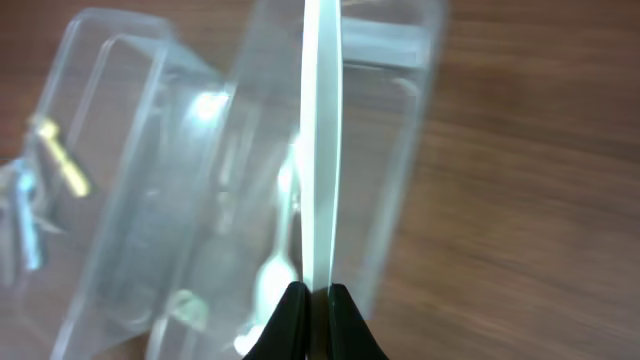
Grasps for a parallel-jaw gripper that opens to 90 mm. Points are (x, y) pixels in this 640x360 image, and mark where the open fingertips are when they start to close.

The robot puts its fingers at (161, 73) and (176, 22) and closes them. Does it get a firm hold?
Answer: Yes

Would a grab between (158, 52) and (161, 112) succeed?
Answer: No

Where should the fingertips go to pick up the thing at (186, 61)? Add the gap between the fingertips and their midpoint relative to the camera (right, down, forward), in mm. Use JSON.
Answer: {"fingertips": [[166, 24], [172, 74]], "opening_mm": 64, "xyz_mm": [-162, -143, 354]}

